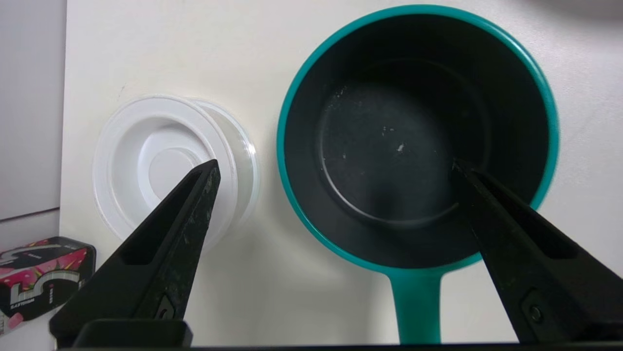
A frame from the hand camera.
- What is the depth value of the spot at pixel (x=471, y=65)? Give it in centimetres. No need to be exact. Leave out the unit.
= 15
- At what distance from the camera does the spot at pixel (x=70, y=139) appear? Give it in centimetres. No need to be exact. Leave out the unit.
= 25
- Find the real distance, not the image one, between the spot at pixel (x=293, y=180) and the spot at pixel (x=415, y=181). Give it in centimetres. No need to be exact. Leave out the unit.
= 8
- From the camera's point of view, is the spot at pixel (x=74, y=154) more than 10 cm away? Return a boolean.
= True
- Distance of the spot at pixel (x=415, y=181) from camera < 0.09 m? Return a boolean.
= False
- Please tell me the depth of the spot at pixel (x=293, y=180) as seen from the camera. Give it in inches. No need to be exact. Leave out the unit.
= 6
